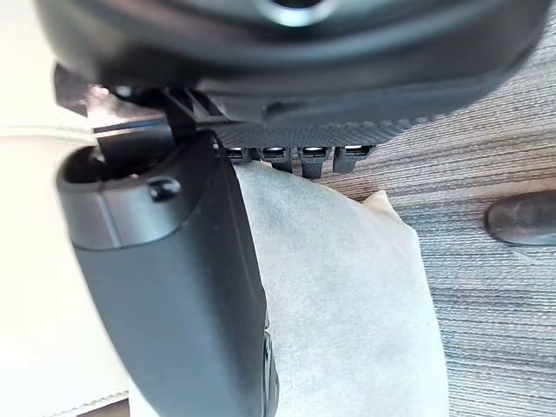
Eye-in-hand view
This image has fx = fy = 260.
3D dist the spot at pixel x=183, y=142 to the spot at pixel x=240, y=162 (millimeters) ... 57
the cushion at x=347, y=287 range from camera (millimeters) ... 157
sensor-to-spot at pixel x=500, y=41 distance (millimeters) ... 44
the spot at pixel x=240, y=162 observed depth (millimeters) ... 112
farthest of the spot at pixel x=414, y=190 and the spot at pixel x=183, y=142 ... spot at pixel x=414, y=190
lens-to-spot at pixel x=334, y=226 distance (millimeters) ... 162
